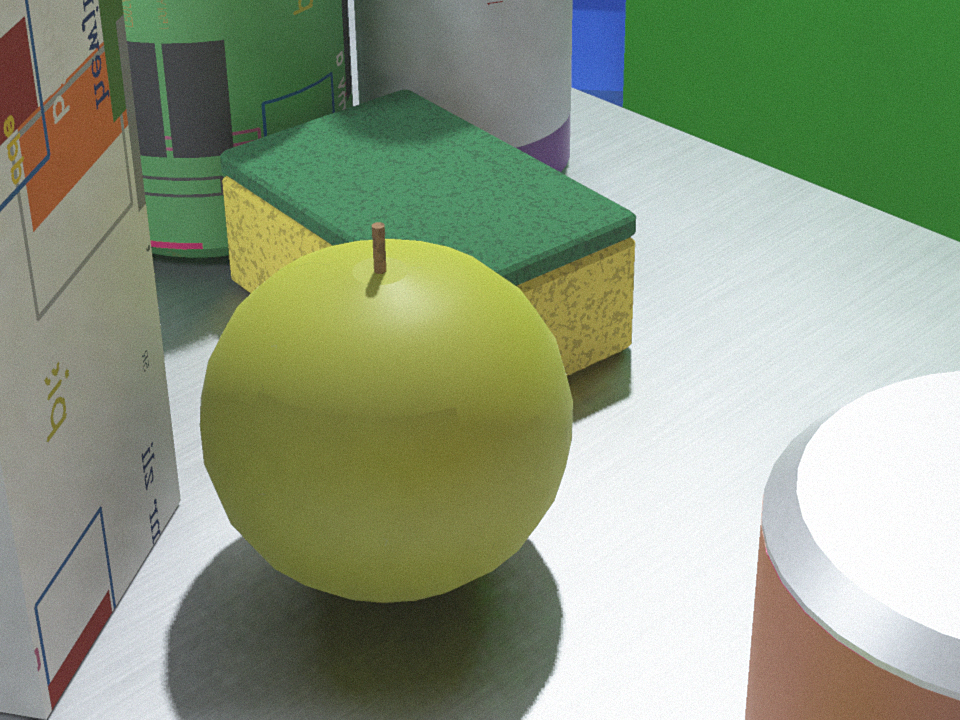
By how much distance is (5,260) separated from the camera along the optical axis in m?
0.343

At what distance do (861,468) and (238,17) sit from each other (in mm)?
290

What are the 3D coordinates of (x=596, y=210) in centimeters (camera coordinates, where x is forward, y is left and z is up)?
(47.5, -2.8, 3.6)

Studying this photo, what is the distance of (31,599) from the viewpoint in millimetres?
370

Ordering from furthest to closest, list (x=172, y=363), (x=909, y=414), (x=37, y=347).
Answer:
(x=172, y=363) > (x=37, y=347) > (x=909, y=414)

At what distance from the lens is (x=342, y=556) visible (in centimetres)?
38.1

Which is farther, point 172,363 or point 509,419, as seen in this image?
point 172,363

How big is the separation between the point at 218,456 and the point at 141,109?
14.8 cm

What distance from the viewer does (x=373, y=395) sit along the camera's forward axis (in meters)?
0.371

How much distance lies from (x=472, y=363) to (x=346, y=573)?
0.048 meters

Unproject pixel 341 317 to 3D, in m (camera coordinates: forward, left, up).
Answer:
(0.378, 0.026, 0.008)

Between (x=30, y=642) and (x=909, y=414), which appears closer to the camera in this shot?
(x=909, y=414)

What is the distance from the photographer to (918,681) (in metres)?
0.218

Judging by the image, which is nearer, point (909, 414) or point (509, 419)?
point (909, 414)

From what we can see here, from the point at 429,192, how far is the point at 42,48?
15.2 cm

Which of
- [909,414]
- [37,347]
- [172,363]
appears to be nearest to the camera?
[909,414]

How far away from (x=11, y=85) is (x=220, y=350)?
78 mm

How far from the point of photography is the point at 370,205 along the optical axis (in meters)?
0.478

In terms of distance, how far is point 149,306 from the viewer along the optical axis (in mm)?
410

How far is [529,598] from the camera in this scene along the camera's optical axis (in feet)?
1.358

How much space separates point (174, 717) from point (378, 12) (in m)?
0.228

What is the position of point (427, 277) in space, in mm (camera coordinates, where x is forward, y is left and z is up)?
(388, 10, 16)

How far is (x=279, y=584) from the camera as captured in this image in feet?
1.373
